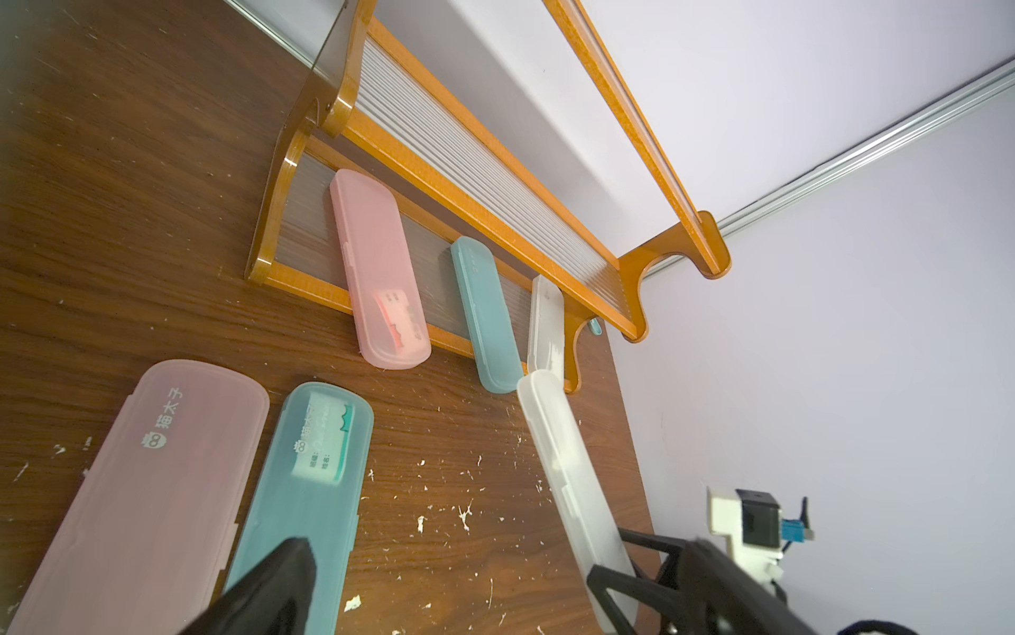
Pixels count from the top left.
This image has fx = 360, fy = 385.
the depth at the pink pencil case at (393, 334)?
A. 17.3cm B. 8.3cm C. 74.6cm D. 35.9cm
D. 35.9cm
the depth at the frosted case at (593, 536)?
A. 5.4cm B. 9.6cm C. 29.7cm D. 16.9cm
C. 29.7cm
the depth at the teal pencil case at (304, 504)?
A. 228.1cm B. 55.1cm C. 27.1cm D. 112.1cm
C. 27.1cm
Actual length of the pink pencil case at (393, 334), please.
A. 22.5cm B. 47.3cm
A. 22.5cm
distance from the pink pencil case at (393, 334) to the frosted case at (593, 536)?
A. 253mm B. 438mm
A. 253mm
